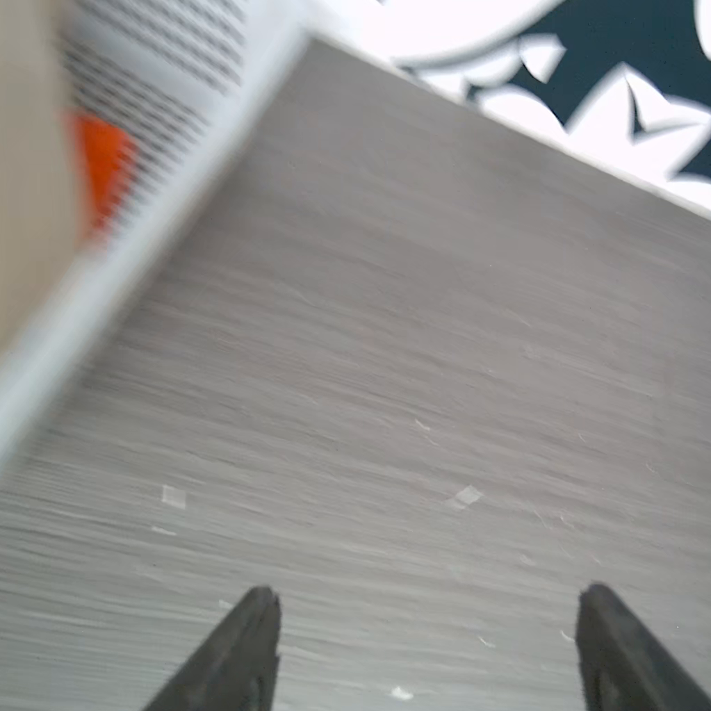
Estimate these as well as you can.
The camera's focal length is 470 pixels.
> Determine the lateral and vertical displacement of the end effector required to align it with the white perforated basket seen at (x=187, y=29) in the gripper frame. Give it in inches.
left by 6.0; up by 5.1
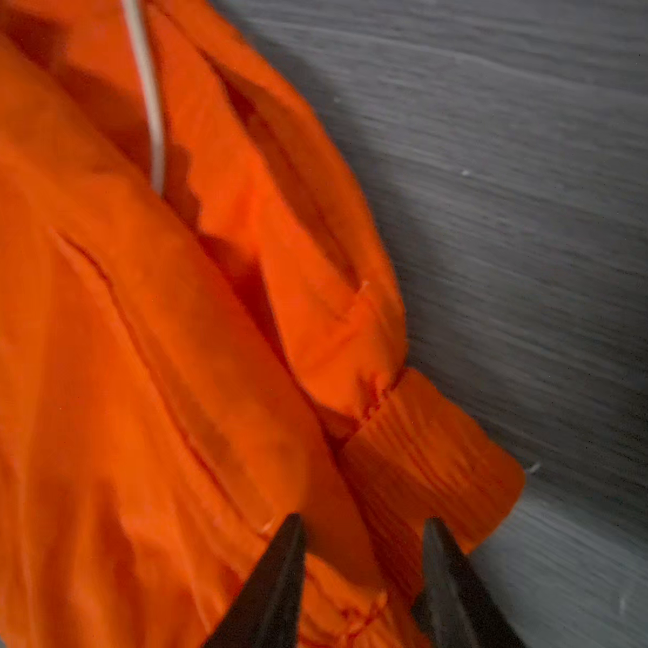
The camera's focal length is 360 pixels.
> Determine the lateral and vertical displacement of the end effector required to align it with the white drawstring in the gripper frame. Give it in inches.
left by 2.8; up by 4.0
